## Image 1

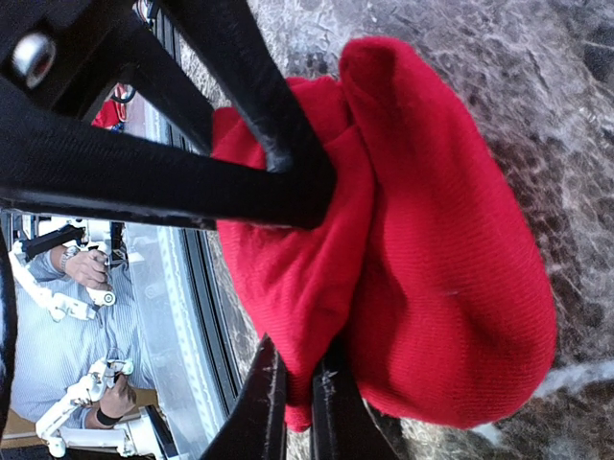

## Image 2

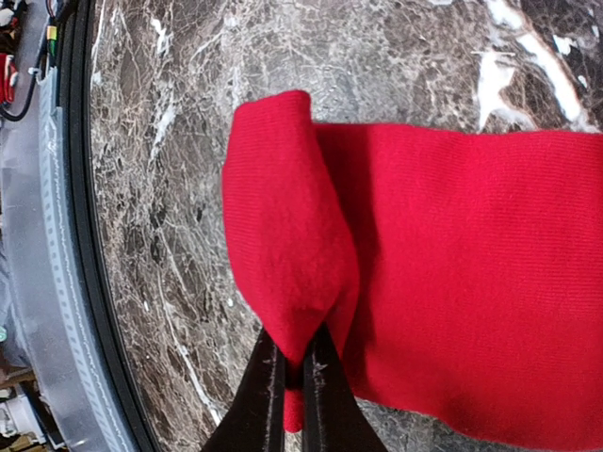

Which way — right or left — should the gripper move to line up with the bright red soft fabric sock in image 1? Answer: right
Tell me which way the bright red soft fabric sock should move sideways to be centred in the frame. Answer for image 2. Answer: left
